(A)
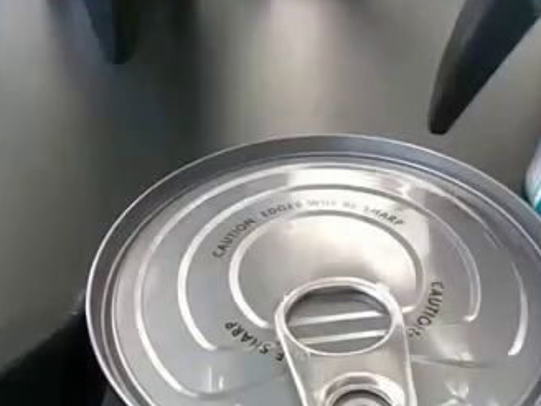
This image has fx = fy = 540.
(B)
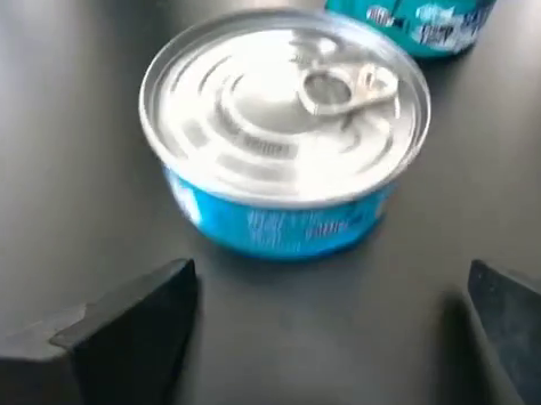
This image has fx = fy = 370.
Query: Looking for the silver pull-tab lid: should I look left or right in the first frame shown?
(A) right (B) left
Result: (A)
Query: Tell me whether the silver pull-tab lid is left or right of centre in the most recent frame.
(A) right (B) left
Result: (A)
